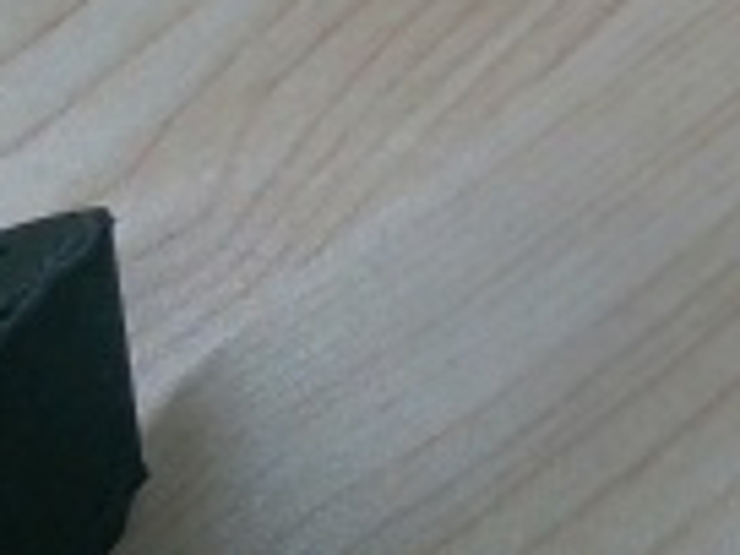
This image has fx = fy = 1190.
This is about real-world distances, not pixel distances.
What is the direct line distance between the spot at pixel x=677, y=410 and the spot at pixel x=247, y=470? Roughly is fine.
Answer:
It's about 39mm.
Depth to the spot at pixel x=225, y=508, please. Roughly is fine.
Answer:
That's 107mm.
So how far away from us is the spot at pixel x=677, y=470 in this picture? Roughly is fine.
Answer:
103mm.
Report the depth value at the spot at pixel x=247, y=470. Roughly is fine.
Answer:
Maybe 108mm.
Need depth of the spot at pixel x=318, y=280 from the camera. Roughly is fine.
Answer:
About 115mm from the camera.
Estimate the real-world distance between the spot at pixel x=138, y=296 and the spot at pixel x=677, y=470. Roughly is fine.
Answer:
Approximately 54mm.
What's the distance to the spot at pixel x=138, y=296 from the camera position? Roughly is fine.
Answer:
I'd say 117mm.
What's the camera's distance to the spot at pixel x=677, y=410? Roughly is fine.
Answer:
Looks like 105mm.
